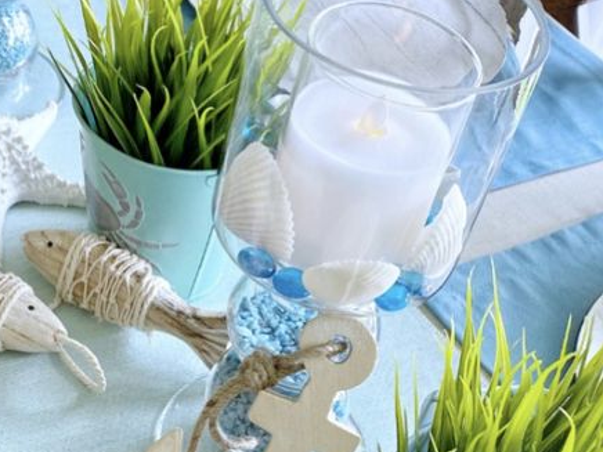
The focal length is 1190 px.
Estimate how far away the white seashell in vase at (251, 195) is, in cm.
53.4
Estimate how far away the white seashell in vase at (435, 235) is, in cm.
54.5
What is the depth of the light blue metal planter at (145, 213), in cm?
67.9
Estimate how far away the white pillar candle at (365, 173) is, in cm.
51.5
